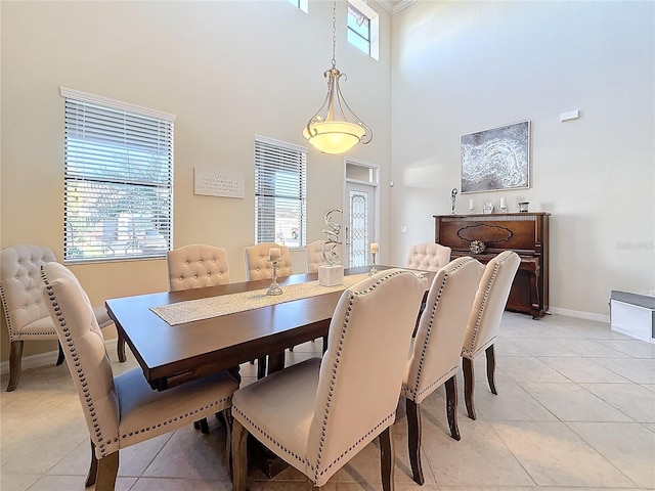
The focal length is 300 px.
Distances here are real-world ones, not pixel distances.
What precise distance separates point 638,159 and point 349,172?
3800 mm

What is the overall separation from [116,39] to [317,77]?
2.65 metres

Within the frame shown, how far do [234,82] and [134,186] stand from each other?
180 centimetres

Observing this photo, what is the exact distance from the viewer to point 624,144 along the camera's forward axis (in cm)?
360

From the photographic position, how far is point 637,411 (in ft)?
6.37

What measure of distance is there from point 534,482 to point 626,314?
3.05m

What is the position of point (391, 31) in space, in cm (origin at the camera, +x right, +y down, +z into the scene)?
(128, -430, 602)

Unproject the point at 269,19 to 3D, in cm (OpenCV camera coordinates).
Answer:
(-78, -306, 407)

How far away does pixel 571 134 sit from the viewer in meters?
3.96

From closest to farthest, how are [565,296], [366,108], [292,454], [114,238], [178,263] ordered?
1. [292,454]
2. [178,263]
3. [114,238]
4. [565,296]
5. [366,108]

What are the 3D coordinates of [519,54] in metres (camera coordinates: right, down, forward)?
(2.80, -2.79, 4.39)

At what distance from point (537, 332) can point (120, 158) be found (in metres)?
4.84

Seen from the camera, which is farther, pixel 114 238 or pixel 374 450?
pixel 114 238

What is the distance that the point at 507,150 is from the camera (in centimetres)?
448

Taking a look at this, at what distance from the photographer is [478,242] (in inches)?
174

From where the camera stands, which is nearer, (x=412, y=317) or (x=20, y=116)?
(x=412, y=317)

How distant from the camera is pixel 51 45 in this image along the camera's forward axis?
259 cm

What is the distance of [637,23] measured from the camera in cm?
352

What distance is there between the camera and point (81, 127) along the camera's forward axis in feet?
9.01

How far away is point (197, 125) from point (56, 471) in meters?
3.18

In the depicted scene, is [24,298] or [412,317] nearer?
[412,317]

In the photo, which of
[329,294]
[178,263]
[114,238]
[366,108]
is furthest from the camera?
[366,108]

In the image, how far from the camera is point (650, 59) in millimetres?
3451
